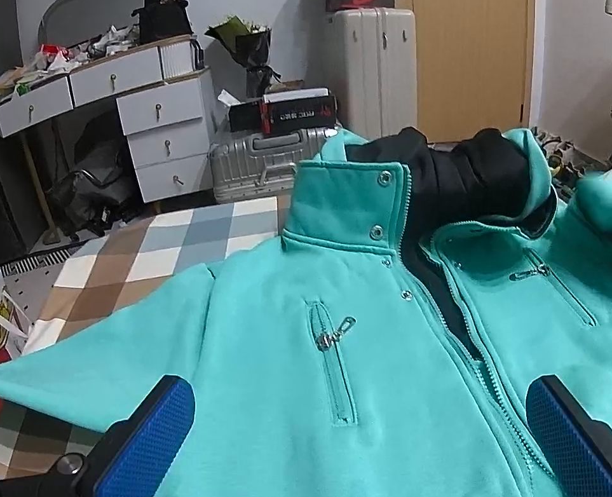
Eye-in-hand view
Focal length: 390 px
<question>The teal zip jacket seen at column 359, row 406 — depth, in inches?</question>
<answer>Around 8.4 inches</answer>
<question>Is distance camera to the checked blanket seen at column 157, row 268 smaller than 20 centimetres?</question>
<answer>No</answer>
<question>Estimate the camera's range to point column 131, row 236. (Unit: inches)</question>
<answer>Around 18.3 inches</answer>
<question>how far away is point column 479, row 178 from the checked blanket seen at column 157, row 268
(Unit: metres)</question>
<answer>Around 0.328 metres</answer>
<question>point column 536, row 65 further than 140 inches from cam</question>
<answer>No</answer>
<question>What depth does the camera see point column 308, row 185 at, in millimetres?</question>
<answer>Around 367 millimetres</answer>
